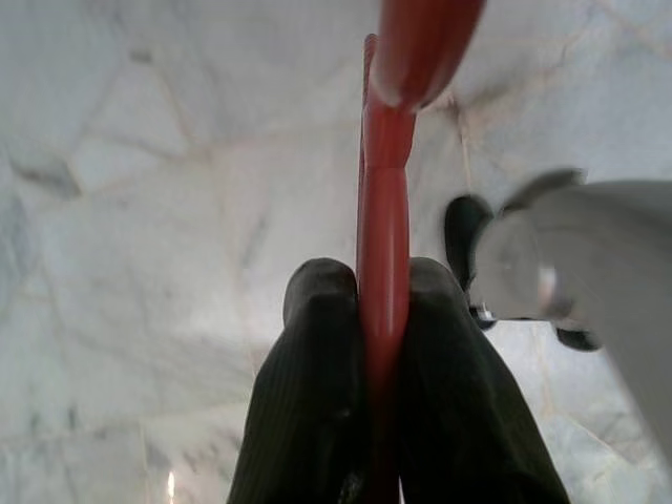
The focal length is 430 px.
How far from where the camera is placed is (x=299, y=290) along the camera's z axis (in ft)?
0.264

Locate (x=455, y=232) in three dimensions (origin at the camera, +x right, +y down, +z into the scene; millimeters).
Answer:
(161, -18, 580)

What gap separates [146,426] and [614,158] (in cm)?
81.0

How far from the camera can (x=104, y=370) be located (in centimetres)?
68.3

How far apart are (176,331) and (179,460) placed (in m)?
0.214

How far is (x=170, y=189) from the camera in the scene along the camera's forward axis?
2.095 feet

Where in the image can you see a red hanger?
[387,177]

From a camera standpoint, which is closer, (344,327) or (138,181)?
(344,327)

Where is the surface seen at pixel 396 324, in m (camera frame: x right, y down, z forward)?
(0.009, 0.013, 0.068)

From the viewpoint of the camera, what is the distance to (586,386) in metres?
0.614

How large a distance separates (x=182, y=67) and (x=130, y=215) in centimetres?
23.3

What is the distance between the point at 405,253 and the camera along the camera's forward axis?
7.2cm

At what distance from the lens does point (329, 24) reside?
596 millimetres

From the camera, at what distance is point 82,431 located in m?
0.695

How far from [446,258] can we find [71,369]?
0.620m

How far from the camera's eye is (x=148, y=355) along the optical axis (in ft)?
2.207
